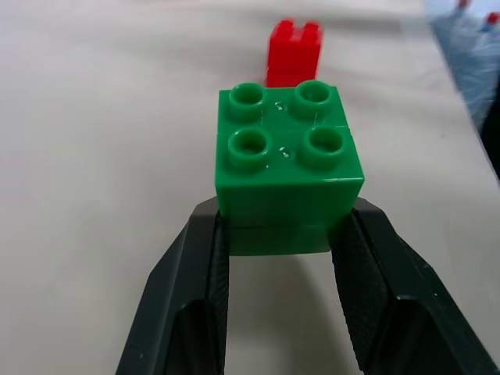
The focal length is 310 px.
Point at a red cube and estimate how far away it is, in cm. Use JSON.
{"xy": [293, 51], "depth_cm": 17.8}
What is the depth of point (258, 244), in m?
0.09
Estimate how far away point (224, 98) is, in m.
0.09
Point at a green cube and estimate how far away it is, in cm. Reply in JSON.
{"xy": [284, 165], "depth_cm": 7.5}
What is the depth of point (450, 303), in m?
0.06
